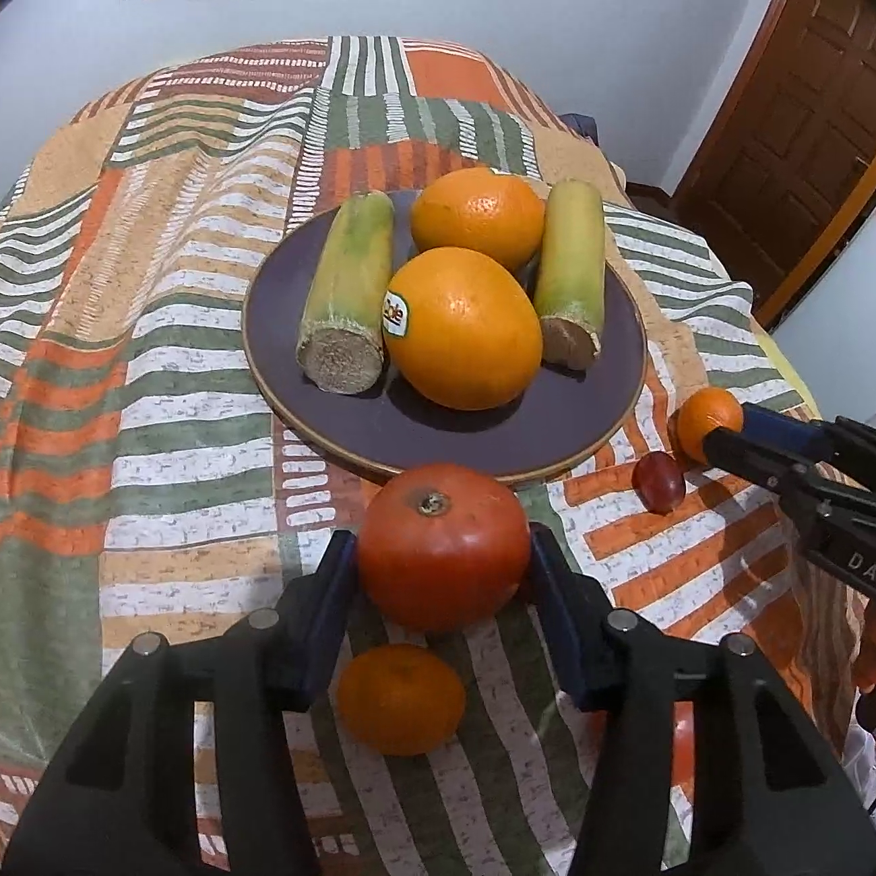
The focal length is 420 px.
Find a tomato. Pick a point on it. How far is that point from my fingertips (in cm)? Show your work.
Where the fingertips would meet: pixel (444, 542), depth ≈ 13.1 cm
Tomato: pixel (445, 536), depth ≈ 9.9 cm
Forward = object depth - fingertip depth = 9.9 - 13.1 = -3.2 cm
Right of the fingertips ≈ 0.0 cm
Down from the fingertips ≈ -1.0 cm
Distance = √(forward² + right² + down²) = √((-3.2)² + 0.0² + (-1.0)²) = 3.4 cm
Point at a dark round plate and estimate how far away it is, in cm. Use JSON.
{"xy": [385, 430], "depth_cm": 15.5}
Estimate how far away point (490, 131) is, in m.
0.314
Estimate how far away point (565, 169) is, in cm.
35.1
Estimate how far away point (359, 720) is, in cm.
8.6
